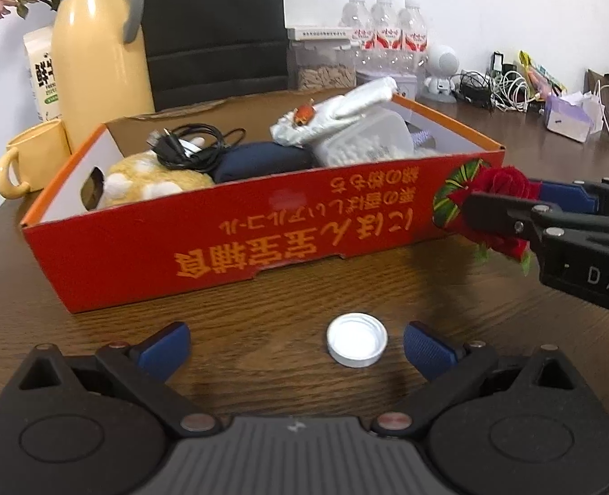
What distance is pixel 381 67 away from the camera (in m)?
0.60

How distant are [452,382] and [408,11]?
0.74 metres

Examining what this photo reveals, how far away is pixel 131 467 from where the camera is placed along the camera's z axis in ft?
0.14

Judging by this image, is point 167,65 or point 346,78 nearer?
point 167,65

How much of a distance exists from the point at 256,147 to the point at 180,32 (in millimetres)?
379

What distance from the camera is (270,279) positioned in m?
0.21

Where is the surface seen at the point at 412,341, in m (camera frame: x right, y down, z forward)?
(0.044, 0.038, 0.128)

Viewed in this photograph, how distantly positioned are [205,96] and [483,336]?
52.7 centimetres

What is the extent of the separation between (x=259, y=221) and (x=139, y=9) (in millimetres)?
342

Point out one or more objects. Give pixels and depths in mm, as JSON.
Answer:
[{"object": "yellow mug", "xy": [32, 157], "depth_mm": 324}, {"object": "brown wooden tabletop", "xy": [75, 346], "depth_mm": 164}, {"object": "white glove", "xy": [344, 110], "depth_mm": 210}, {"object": "yellow plush toy", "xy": [151, 178], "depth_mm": 223}, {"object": "box", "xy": [227, 247], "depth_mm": 188}, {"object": "dark blue pouch", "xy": [263, 160], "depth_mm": 226}]

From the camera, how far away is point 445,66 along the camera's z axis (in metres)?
0.61

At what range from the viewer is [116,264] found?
170 mm

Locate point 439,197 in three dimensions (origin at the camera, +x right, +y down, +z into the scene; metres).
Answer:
(0.093, -0.034, 0.215)

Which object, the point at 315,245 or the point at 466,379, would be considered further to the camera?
the point at 315,245

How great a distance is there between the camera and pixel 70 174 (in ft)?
0.69

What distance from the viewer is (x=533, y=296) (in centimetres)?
19.1

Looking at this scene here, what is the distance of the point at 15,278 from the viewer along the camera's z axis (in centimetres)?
21.1

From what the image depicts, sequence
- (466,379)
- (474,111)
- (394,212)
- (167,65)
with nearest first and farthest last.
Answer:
1. (466,379)
2. (394,212)
3. (167,65)
4. (474,111)
